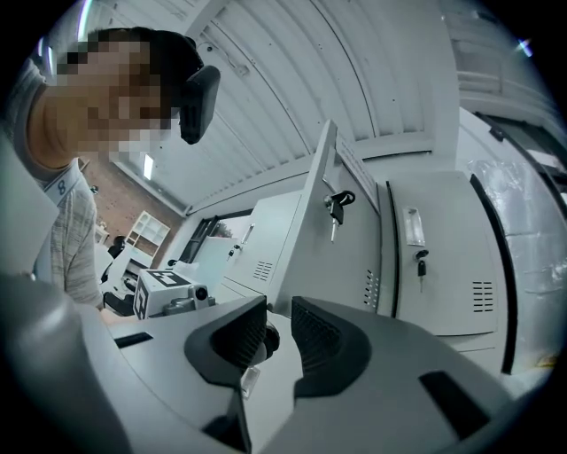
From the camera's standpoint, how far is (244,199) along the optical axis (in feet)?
7.288

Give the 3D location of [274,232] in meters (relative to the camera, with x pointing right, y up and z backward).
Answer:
(-0.022, 0.001, -0.520)

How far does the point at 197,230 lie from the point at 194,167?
197.5cm

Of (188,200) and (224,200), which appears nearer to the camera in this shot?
(224,200)

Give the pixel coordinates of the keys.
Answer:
(334, 211)

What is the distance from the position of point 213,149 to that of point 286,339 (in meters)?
2.324

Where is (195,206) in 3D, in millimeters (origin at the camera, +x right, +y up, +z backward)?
(-2589, 826, -3696)

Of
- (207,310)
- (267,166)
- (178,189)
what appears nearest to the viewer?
(207,310)

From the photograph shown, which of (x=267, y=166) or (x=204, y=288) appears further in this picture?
(x=267, y=166)

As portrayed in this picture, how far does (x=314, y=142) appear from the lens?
4.179 ft

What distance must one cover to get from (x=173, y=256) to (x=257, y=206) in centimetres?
373.2

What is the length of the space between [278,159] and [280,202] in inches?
51.16

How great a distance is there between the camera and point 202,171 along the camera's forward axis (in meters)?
2.252

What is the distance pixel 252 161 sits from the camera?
176.8cm

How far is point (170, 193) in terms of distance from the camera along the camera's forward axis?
3494mm

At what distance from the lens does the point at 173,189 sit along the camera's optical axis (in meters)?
3.240

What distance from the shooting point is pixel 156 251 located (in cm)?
323.4

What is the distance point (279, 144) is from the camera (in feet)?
4.658
